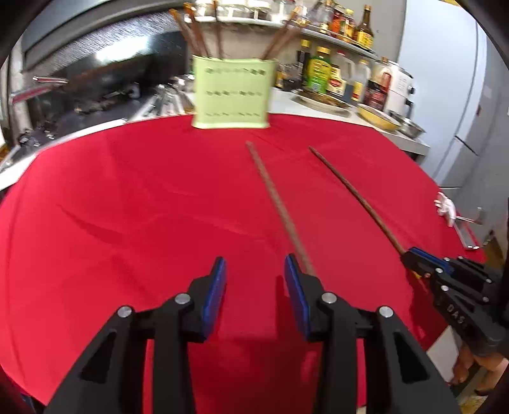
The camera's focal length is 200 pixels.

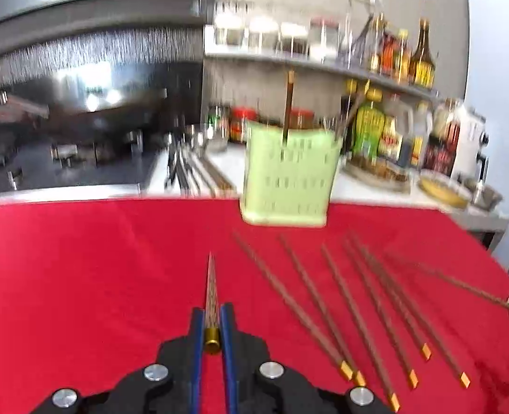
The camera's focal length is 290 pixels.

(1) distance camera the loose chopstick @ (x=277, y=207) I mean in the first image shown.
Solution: 19.9 centimeters, roughly.
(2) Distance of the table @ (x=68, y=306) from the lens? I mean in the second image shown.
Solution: 24.3 centimeters, roughly.
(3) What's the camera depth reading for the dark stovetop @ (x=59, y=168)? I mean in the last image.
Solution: 57.4 centimeters from the camera.
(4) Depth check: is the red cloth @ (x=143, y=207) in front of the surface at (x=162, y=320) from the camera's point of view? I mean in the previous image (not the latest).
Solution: no
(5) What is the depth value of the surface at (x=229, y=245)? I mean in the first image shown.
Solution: The surface at (x=229, y=245) sits about 16.3 centimeters away.
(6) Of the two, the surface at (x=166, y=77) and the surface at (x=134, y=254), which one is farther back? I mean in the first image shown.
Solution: I think the surface at (x=166, y=77).
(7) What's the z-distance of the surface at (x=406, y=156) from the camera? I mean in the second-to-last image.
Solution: Somewhere near 38.6 centimeters.
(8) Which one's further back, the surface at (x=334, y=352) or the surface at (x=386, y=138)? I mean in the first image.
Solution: The surface at (x=386, y=138) is the farther one.
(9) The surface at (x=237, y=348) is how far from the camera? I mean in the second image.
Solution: 8.6 centimeters, roughly.
